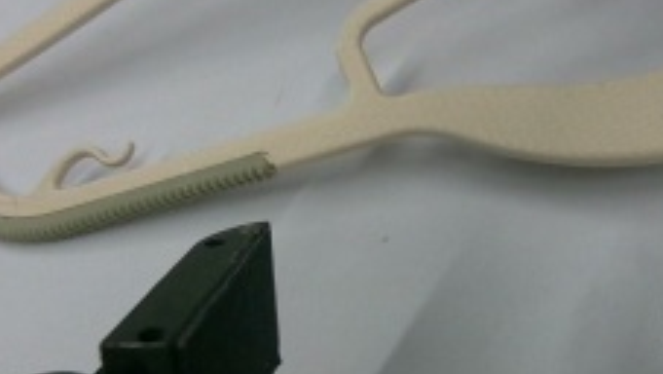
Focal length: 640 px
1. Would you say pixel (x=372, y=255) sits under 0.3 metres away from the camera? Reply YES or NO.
YES
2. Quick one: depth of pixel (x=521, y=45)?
0.154 metres
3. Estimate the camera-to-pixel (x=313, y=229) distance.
0.150 metres
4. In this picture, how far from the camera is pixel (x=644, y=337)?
0.107 metres
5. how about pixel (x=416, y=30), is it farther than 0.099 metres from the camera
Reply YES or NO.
YES
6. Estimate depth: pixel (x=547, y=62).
0.148 metres
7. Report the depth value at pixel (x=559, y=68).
0.146 metres
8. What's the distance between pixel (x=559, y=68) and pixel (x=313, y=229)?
0.069 metres
